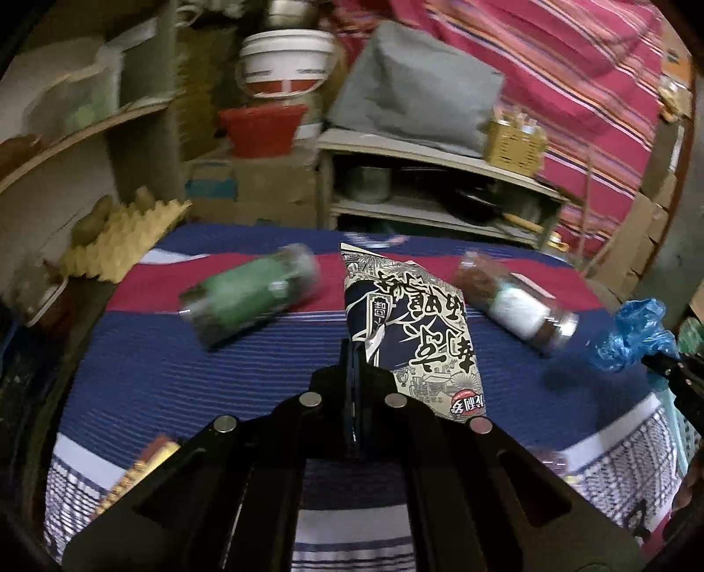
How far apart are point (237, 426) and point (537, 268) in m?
0.424

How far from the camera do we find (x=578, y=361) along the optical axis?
0.750 feet

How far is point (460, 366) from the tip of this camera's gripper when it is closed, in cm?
6.3

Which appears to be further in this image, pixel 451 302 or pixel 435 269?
pixel 435 269

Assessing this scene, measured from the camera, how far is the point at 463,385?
134 millimetres

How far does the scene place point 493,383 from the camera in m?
0.216

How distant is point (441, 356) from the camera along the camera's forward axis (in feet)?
0.462

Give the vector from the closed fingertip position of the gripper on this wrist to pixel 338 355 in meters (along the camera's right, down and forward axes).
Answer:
(-0.012, 0.031, 0.103)

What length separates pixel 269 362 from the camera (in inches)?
8.70

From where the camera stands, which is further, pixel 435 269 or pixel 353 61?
pixel 353 61

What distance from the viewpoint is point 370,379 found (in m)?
0.096

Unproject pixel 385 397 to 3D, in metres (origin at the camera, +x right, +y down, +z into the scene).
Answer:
(0.011, 0.039, 0.084)

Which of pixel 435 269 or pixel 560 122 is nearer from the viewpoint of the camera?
pixel 435 269

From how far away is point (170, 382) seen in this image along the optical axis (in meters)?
0.187

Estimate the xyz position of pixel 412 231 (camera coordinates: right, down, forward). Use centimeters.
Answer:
(18.5, -14.9, 81.1)

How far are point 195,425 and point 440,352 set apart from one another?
18.8 cm

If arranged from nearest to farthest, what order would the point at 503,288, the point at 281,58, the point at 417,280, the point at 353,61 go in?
the point at 417,280
the point at 503,288
the point at 281,58
the point at 353,61

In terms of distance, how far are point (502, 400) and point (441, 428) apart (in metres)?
0.181

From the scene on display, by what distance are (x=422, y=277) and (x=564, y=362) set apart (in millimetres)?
231

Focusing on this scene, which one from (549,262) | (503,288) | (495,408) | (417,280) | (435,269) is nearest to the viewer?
(417,280)

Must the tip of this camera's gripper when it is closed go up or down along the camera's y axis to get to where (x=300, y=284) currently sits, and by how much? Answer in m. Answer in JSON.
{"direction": "up", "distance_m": 0.031}

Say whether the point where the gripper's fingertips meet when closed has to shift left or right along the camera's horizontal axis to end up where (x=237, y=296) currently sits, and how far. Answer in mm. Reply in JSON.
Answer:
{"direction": "left", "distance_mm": 96}

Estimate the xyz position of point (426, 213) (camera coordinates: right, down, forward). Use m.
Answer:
(0.227, -0.204, 0.794)

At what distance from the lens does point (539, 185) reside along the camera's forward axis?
0.607 m

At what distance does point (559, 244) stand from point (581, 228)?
1.362 ft

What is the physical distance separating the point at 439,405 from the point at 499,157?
2.438ft

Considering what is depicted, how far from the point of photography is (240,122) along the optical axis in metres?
0.520
